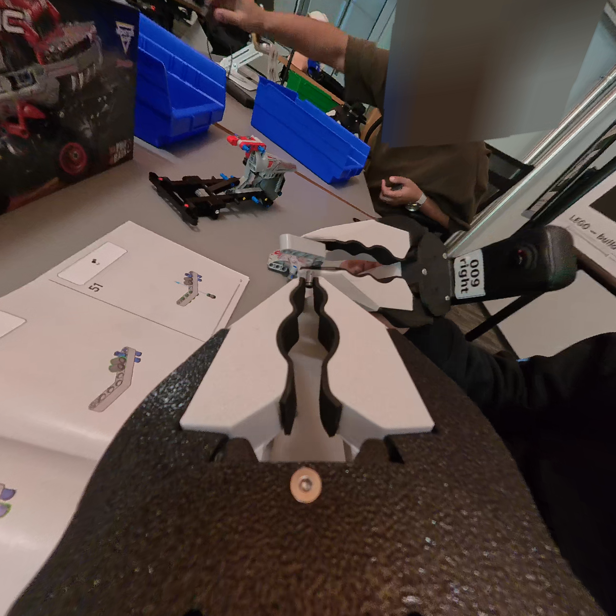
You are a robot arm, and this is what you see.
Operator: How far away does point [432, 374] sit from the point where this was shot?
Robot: About 3.1 in.
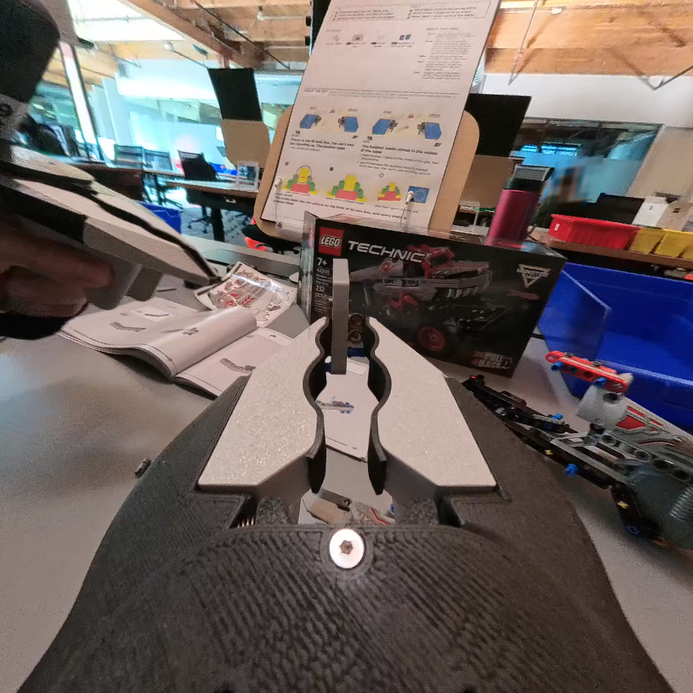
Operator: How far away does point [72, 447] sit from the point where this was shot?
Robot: About 7.9 in.
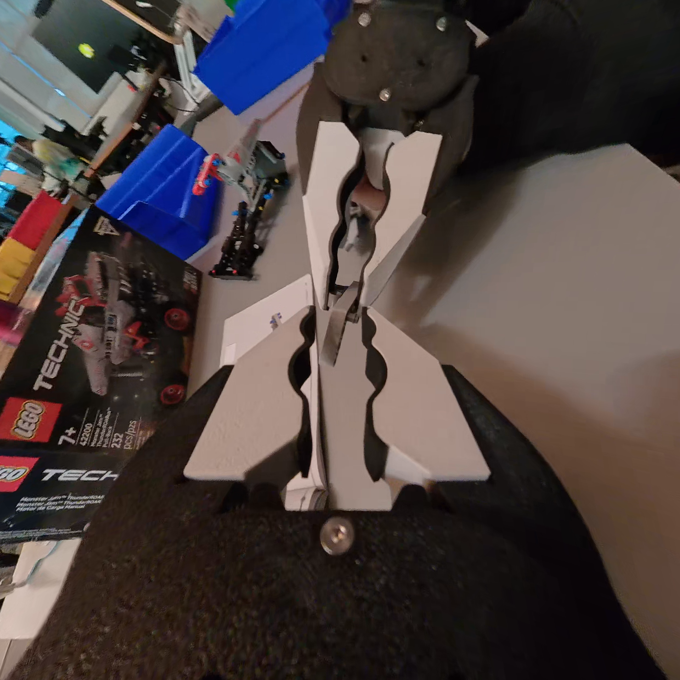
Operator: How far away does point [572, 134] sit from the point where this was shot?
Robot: About 7.6 in.
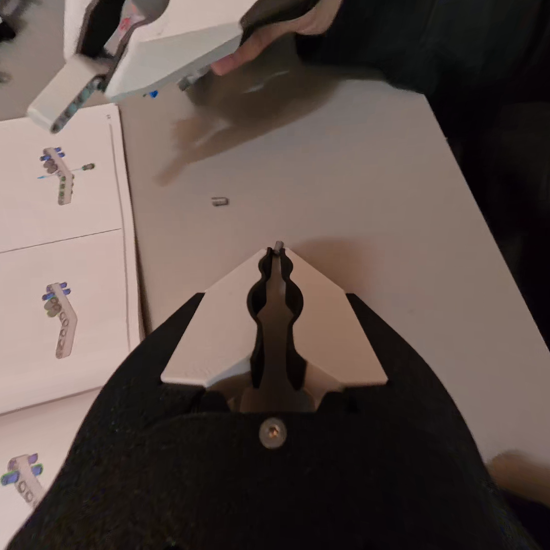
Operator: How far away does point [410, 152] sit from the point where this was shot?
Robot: About 6.9 in.
